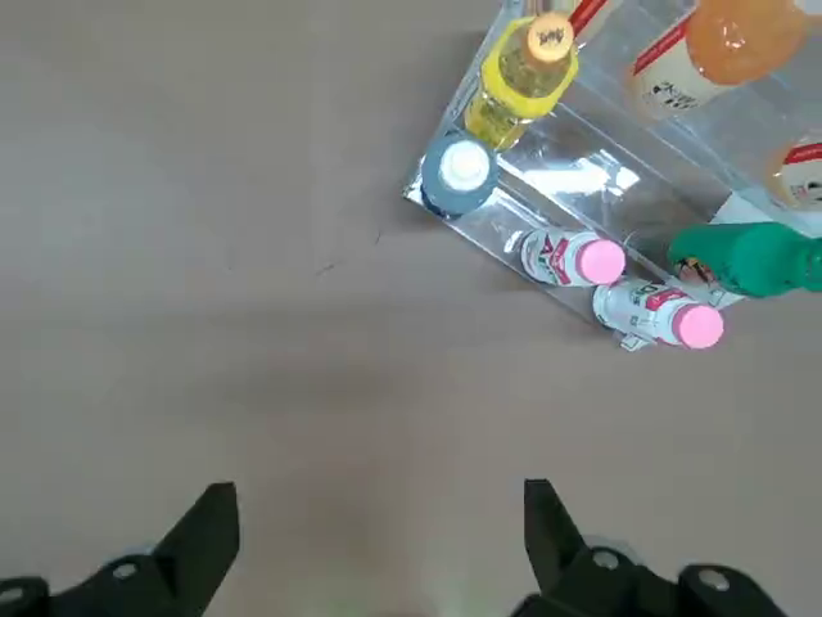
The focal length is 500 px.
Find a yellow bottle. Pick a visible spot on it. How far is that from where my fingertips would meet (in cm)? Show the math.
Where the fingertips would meet: at (385, 485), depth ≈ 15.6 cm
Yellow bottle: at (529, 67), depth ≈ 32.1 cm
Forward = object depth - fingertip depth = 32.1 - 15.6 = 16.5 cm
Right of the fingertips ≈ 8.4 cm
Down from the fingertips ≈ -21.2 cm
Distance = sqrt(forward^2 + right^2 + down^2) = sqrt(16.5^2 + 8.4^2 + (-21.2)^2) = 28.1 cm
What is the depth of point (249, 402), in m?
0.663
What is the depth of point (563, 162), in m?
0.559
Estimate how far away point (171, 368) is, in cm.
65.7
